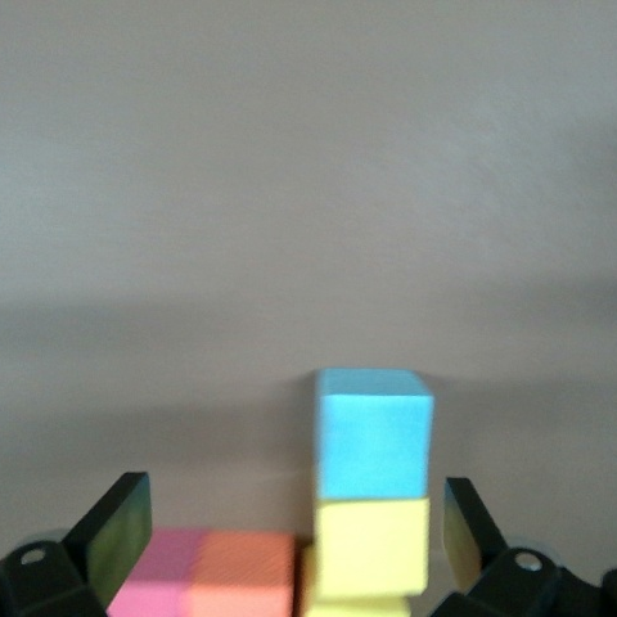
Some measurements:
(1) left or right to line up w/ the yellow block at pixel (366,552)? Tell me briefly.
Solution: Hmm, right.
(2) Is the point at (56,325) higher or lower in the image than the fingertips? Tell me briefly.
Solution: In the image, the point at (56,325) appears higher than the fingertips.
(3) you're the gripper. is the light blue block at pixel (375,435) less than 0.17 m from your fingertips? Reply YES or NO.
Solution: YES
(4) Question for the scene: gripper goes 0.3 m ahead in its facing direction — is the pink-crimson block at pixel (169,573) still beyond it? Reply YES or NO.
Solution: NO
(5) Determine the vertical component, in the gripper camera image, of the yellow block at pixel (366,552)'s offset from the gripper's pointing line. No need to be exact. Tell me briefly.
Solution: Approximately 0.09 m down.
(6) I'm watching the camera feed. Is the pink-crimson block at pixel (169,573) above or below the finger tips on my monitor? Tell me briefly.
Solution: In the photo, the pink-crimson block at pixel (169,573) is below the finger tips.
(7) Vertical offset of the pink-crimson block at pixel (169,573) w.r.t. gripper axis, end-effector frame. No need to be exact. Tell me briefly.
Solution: 0.11 m down in the tool frame.
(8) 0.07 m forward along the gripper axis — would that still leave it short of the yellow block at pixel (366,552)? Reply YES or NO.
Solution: YES
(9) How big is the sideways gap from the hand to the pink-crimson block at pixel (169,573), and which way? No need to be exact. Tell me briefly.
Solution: Something like 0.09 m left.
